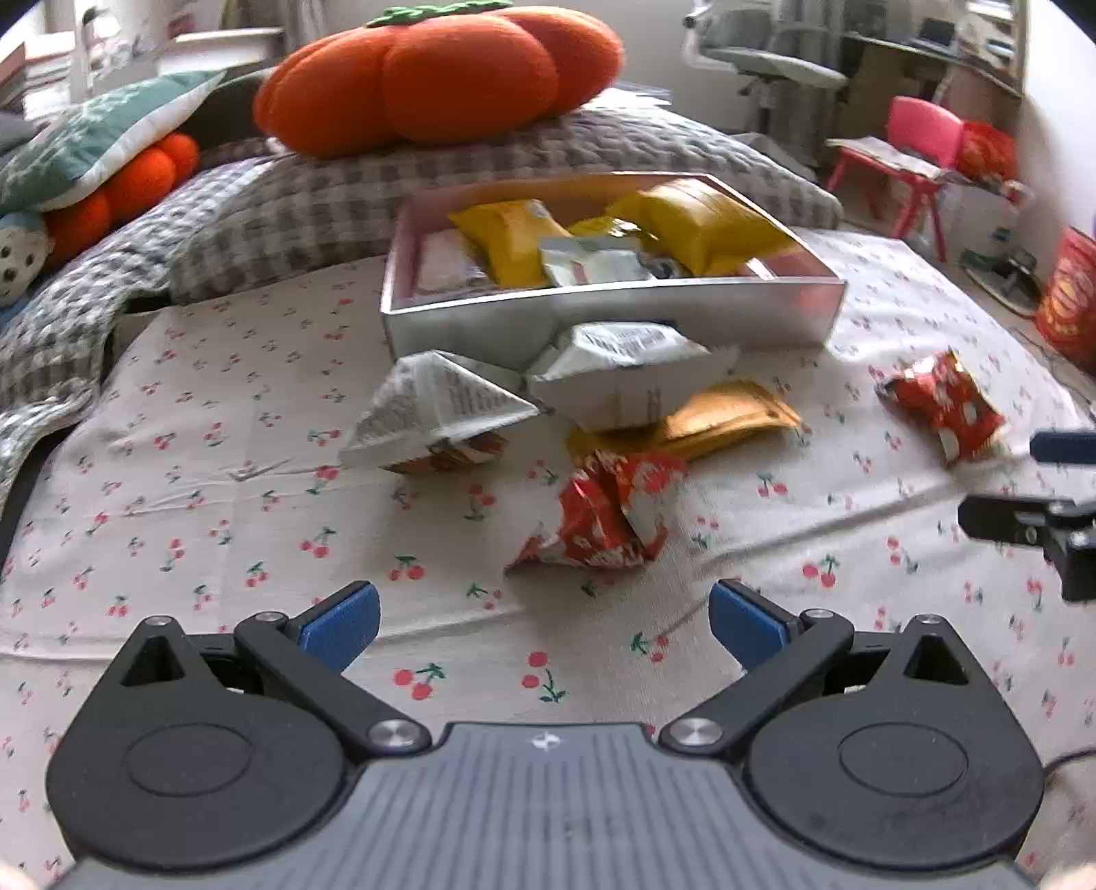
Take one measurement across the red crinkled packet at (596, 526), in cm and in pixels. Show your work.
Physical span: about 3.9 cm
Endpoints: (595, 453), (597, 567)
Apparent span = sqrt((597 - 595)^2 + (567 - 453)^2) = 114 px
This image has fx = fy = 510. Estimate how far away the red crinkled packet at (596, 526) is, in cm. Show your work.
Depth = focal length * physical span / apparent span = 510 * 3.9 / 114 = 17.4 cm
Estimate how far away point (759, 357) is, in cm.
26.1
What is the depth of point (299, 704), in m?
0.068
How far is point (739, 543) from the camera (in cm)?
18.2
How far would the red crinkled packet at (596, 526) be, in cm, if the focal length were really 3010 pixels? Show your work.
Depth = focal length * physical span / apparent span = 3010 * 3.9 / 114 = 103.0 cm
